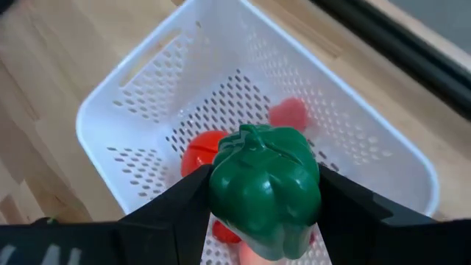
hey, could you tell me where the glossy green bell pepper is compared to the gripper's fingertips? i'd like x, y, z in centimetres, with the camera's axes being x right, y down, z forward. (-0.2, 0.0, -3.0)
